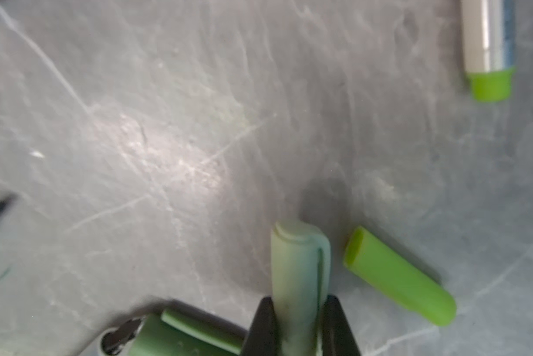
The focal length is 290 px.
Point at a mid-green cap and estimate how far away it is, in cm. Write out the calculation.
Pixel: (372, 259)
Edges: (348, 242), (451, 320)
Apparent span = √((451 - 348)² + (320 - 242)²) = 129 px
Physical span ≈ 4.3 cm
Distance = focal length · physical span / apparent span = 290 · 4.3 / 129 = 9.7 cm
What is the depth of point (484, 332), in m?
0.110
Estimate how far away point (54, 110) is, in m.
0.084
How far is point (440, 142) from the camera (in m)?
0.088
